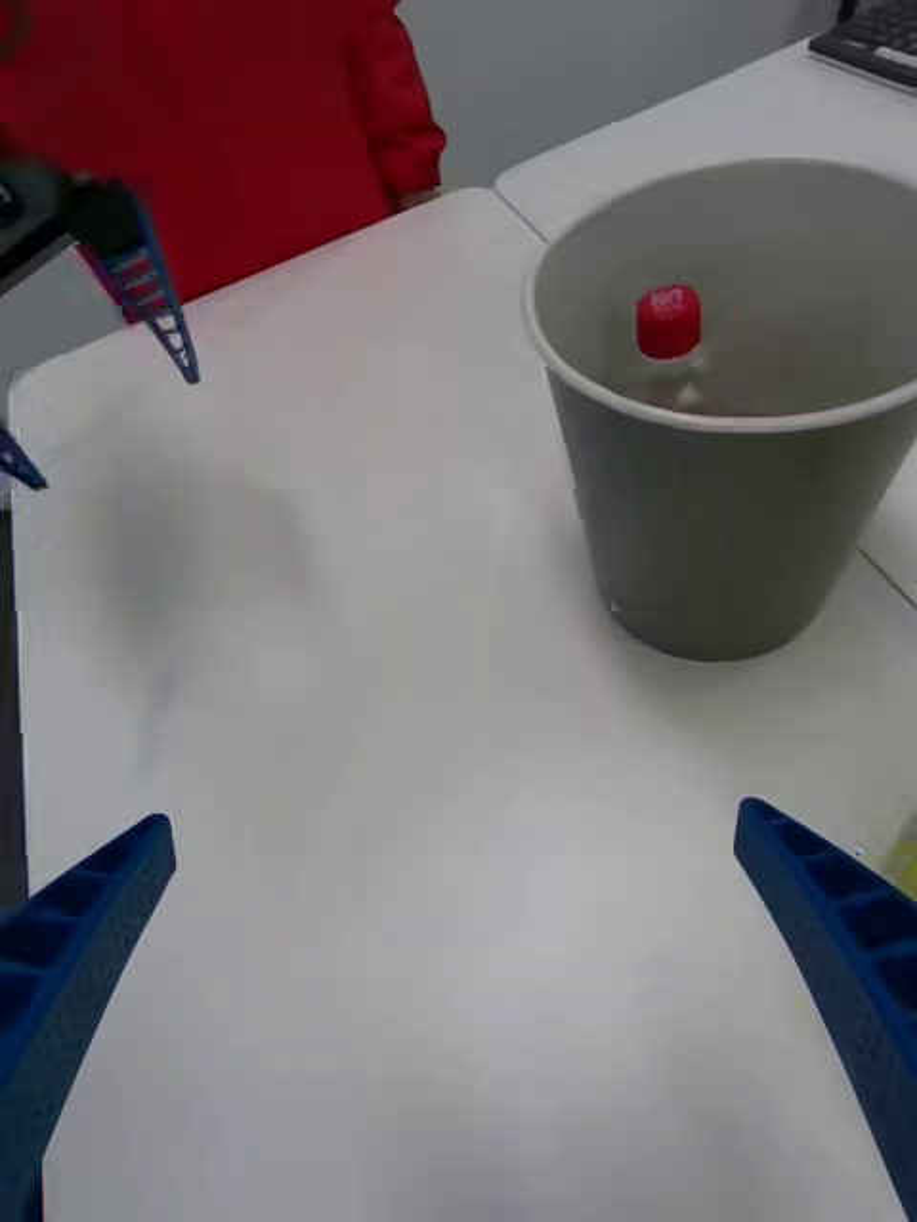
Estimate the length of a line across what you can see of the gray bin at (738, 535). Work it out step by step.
Real size ≈ 28.6 cm
Edges: (722, 165), (722, 661)
Apparent size = 661 − 165 = 496 px
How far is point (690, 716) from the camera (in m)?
0.472
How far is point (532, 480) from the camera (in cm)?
60.8
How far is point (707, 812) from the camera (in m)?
0.436
